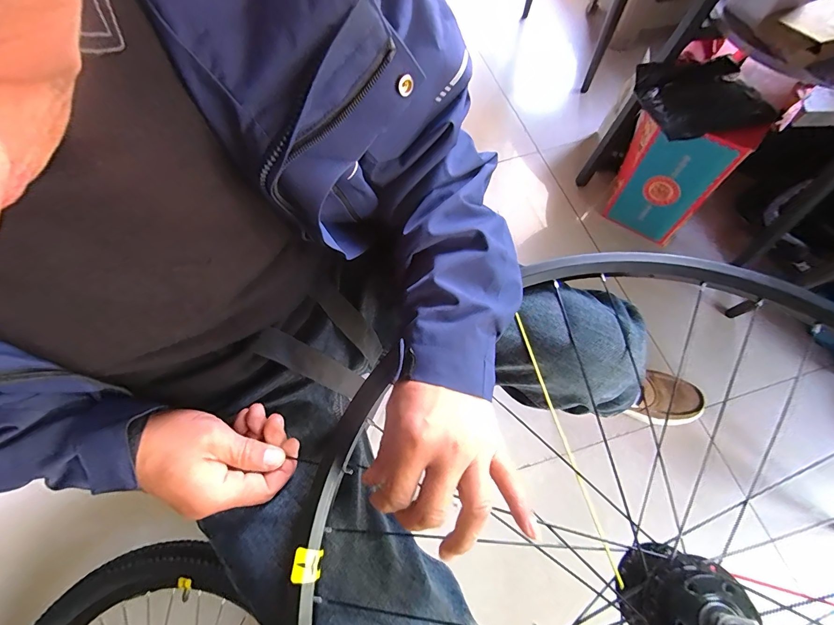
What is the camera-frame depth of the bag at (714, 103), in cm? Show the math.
Edges: (636, 68), (777, 117)
Real span across the line of sight ≈ 29.4 cm
Span in the image = √((777 - 636)² + (117 - 68)²) = 149 px
Focal length ≈ 370 px
Depth = focal length · real span / span in the image = 370 · 29.4 / 149 = 73.0 cm
